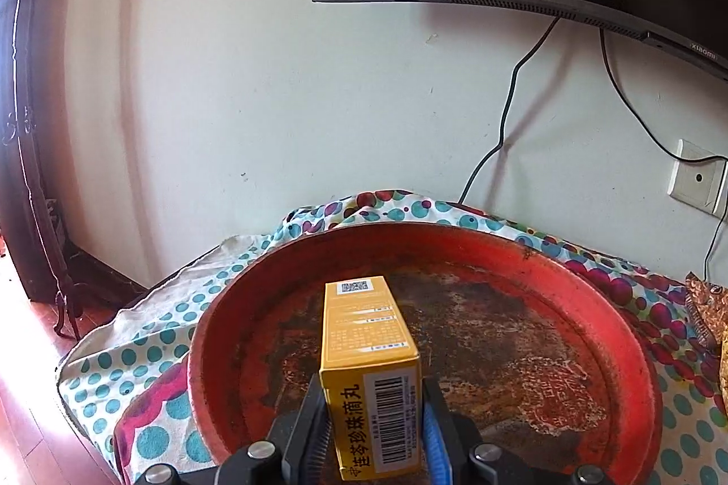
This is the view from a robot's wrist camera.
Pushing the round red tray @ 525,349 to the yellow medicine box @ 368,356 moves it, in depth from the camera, closer
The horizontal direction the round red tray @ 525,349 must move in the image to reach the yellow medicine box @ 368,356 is left.
